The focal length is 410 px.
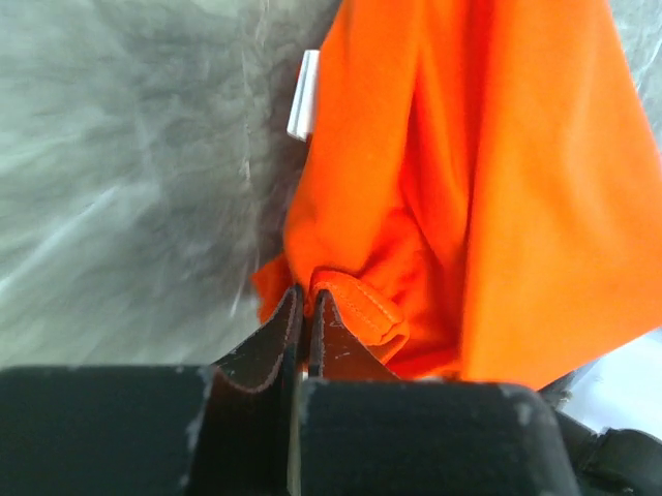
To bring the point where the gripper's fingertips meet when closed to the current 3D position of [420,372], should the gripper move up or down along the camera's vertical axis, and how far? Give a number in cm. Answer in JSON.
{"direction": "down", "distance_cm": 3.7}

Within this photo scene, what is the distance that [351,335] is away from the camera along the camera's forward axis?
0.326ft

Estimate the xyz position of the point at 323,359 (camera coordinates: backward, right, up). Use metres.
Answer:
(-0.084, -0.001, -0.022)

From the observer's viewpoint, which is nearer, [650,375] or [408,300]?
[408,300]

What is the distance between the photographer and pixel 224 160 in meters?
0.148

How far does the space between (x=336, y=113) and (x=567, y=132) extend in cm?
9.7

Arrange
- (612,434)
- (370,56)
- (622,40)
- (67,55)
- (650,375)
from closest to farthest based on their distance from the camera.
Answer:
(67,55) < (370,56) < (622,40) < (612,434) < (650,375)

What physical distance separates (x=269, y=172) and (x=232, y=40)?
4.8 cm

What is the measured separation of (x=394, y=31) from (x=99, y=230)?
120mm

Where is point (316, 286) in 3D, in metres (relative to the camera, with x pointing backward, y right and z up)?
(-0.147, -0.005, -0.013)

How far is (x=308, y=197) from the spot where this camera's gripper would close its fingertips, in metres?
0.037

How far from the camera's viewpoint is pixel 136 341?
14.9 cm

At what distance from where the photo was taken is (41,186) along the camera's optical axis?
11.6 centimetres

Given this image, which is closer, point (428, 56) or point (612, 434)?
point (428, 56)

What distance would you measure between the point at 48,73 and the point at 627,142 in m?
0.227

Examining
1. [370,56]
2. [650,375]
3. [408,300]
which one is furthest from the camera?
[650,375]

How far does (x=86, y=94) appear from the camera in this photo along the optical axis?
0.115m

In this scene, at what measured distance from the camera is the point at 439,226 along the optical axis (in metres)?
0.173

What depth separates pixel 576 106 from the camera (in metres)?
0.162

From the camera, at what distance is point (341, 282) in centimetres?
15.4

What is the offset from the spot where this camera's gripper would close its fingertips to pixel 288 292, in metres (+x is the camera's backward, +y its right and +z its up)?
(0.011, -0.008, 0.003)

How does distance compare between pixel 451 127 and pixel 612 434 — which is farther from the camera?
pixel 612 434

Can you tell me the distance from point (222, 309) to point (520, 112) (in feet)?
0.474

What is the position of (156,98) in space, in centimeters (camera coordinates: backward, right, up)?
(-12.7, -5.5, 4.8)

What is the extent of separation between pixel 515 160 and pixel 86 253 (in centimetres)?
16.3

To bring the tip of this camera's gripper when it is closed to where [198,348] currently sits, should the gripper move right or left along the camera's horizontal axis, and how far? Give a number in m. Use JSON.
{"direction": "left", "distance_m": 0.049}

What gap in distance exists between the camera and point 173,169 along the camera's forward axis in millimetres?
138
